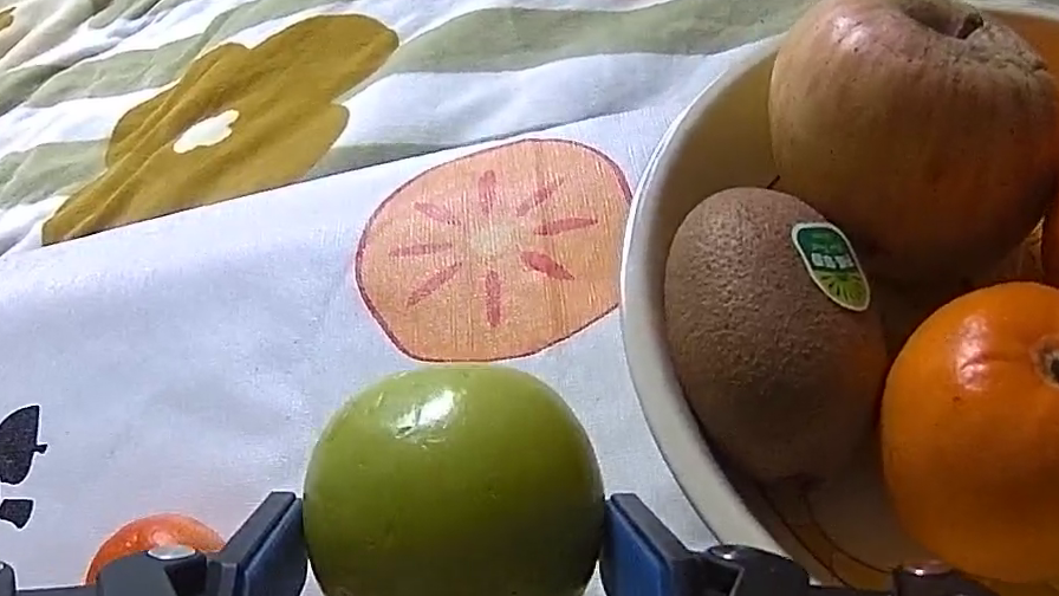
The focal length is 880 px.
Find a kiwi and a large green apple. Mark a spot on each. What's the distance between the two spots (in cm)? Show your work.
Kiwi: at (778, 368), depth ≈ 15.4 cm
Large green apple: at (449, 496), depth ≈ 12.1 cm
Offset across the image ≈ 6.3 cm
Depth offset = 15.4 - 12.1 = 3.3 cm
Straight-line distance = √(offset across the image² + depth offset²) = √(6.3² + 3.3²) = 7.1 cm
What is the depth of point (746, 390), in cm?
15.6
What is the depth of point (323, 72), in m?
0.642
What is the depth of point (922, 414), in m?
0.138
